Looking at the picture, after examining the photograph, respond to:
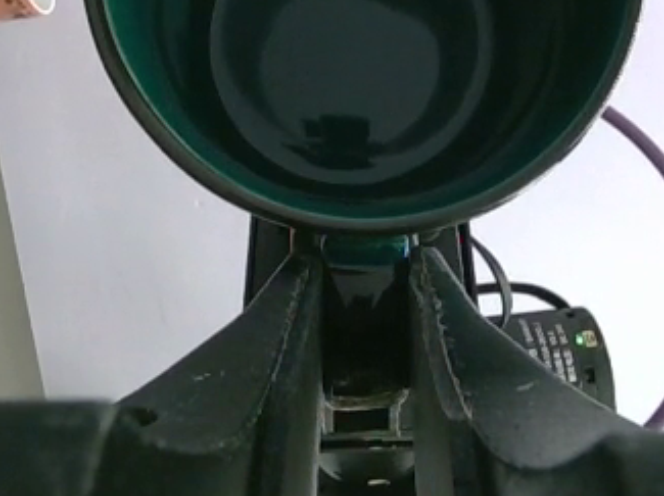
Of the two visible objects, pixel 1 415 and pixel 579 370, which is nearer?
pixel 1 415

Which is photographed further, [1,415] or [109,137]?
[109,137]

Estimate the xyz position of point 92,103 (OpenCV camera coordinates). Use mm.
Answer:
(-242, -148, 807)

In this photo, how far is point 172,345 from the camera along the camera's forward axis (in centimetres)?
83.1

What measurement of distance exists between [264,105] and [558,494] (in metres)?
0.127

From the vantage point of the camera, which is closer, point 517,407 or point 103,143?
point 517,407

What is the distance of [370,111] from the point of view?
0.155m

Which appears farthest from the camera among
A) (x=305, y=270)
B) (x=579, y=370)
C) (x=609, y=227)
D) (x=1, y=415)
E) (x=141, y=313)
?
(x=141, y=313)

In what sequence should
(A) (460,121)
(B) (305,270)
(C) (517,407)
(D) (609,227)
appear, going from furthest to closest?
1. (D) (609,227)
2. (A) (460,121)
3. (B) (305,270)
4. (C) (517,407)

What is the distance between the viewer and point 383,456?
1.012ft

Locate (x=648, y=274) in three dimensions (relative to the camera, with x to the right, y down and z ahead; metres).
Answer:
(0.305, 0.025, 0.764)

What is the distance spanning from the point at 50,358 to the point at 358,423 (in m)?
0.691

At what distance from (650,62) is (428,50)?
0.659 m

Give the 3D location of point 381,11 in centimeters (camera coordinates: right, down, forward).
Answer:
(1.0, -4.7, 15.6)

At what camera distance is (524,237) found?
77.3cm

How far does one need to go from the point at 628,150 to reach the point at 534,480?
0.766 m

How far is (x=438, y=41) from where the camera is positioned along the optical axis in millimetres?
155

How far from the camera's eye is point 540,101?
0.139m

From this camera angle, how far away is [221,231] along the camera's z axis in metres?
0.809

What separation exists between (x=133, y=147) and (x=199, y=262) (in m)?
0.133

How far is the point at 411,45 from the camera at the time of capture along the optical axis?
0.155m

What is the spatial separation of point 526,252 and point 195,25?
66.1cm

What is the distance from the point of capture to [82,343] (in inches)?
33.09
